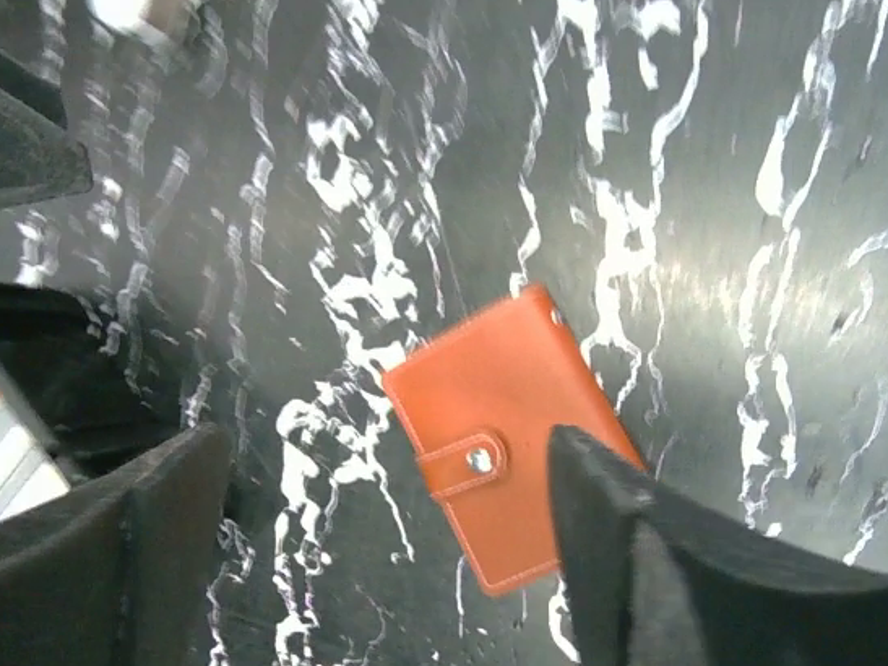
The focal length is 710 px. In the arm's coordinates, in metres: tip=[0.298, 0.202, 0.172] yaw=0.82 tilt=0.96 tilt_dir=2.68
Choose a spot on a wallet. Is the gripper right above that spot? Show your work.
Wallet: pixel (517, 441)
Going straight down, the gripper lands at: (527, 409)
Offset right in the image ~ -0.005 m
Offset up in the image ~ -0.013 m
Image right, in the arm's axes = (cos(yaw), sin(yaw)) = (cos(0.82), sin(0.82)) = (0.682, 0.731)
Image up, in the arm's axes = (-sin(yaw), cos(yaw)) = (-0.731, 0.682)
Move = offset right * image right + offset up * image up = -0.005 * (0.682, 0.731) + (-0.013) * (-0.731, 0.682) = (0.006, -0.013) m
Target = tip + move = (0.298, 0.202) + (0.006, -0.013) = (0.304, 0.189) m
Length of the move = sqrt(0.006**2 + (-0.013)**2) = 0.014 m
Lined up (within 0.02 m)? 0.014 < 0.02, so yes
